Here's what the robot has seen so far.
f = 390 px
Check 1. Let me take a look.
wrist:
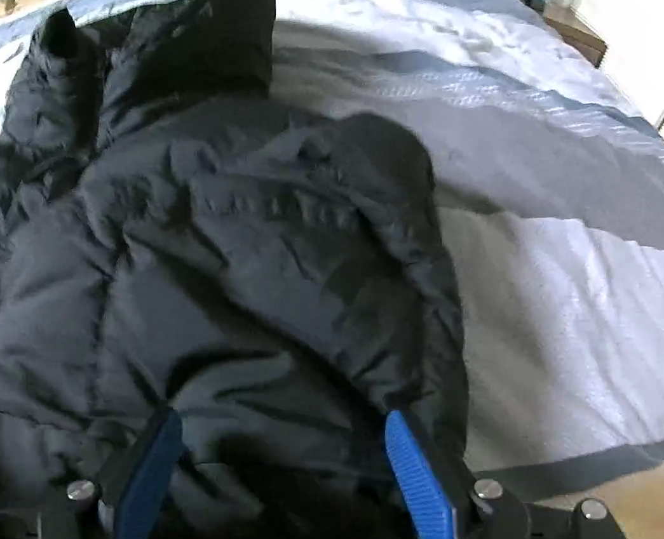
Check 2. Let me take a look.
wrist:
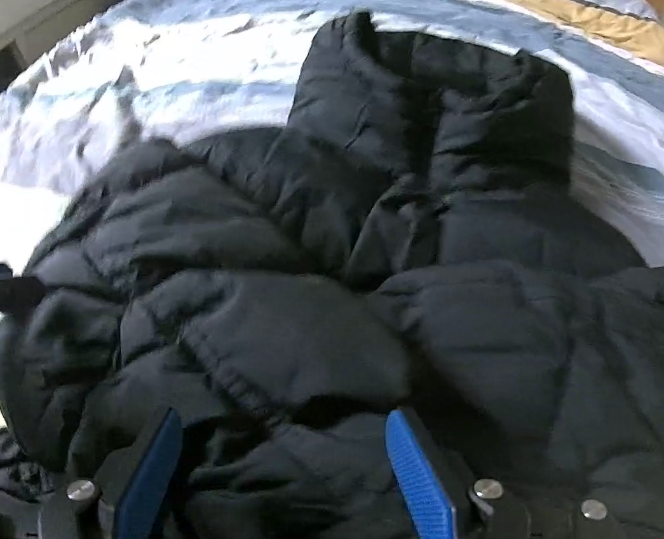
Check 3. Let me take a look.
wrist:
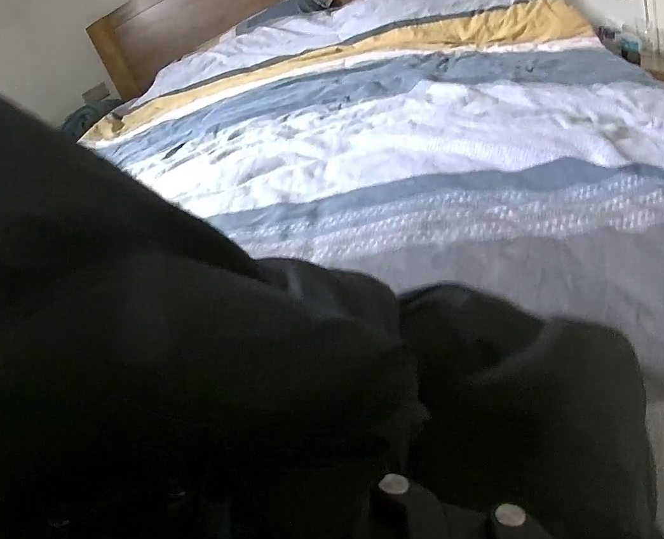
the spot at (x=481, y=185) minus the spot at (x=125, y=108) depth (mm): -912
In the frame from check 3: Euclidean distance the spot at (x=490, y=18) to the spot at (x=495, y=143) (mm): 768
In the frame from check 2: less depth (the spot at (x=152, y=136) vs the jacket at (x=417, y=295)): jacket at (x=417, y=295)
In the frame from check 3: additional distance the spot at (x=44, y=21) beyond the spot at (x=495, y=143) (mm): 820
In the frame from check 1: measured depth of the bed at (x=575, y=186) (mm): 316
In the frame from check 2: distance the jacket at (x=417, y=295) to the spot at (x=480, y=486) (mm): 147
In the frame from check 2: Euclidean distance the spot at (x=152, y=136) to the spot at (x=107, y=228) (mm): 280
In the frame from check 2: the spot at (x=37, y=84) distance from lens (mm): 587
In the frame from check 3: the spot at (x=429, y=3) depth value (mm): 928
